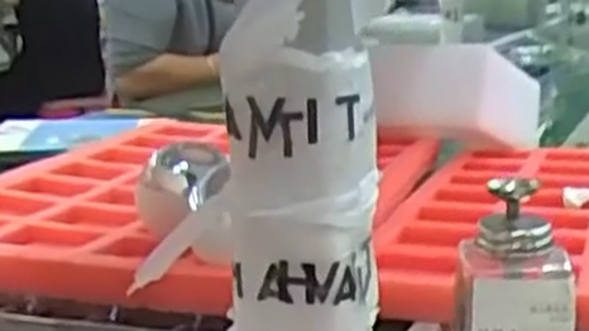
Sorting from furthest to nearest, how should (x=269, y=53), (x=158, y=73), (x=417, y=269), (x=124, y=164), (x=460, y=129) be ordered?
(x=158, y=73)
(x=460, y=129)
(x=124, y=164)
(x=417, y=269)
(x=269, y=53)

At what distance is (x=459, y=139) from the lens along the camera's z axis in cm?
105.3

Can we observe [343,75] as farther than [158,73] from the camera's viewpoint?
No

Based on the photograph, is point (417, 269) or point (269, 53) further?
point (417, 269)

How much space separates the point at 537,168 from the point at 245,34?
69.6 cm

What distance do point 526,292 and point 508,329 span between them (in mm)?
20

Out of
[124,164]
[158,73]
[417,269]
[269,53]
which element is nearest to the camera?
[269,53]

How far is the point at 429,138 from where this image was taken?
1032 millimetres

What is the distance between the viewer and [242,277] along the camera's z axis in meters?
0.378

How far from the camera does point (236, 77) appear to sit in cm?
35.6

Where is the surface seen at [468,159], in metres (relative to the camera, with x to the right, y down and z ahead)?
(0.179, -0.006, 0.999)

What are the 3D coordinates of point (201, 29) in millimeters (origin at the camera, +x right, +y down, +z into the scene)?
(-186, -275, 2021)

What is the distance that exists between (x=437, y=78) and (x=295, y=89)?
69.3 cm

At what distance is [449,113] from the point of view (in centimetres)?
104.1

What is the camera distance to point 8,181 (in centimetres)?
83.2

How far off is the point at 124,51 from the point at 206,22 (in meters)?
0.203

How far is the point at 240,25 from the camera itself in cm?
34.6

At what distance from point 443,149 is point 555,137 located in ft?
2.304

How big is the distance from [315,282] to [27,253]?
35.5cm

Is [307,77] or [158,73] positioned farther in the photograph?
[158,73]

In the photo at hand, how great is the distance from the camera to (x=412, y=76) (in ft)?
3.286

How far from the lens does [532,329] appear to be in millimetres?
463

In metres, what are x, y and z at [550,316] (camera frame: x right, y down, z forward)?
(0.123, 0.073, 0.463)
